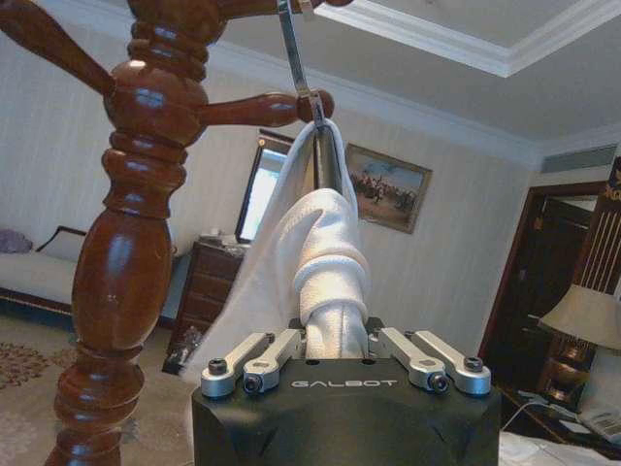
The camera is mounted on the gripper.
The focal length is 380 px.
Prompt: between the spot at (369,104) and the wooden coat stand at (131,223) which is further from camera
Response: The spot at (369,104).

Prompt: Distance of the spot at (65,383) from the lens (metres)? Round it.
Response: 0.34m.

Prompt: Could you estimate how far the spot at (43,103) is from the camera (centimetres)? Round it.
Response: 312cm.

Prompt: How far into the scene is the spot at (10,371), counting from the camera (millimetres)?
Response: 2135mm.

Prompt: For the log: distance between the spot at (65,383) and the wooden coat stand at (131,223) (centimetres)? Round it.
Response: 16cm.

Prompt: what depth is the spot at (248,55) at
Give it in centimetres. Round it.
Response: 324cm.

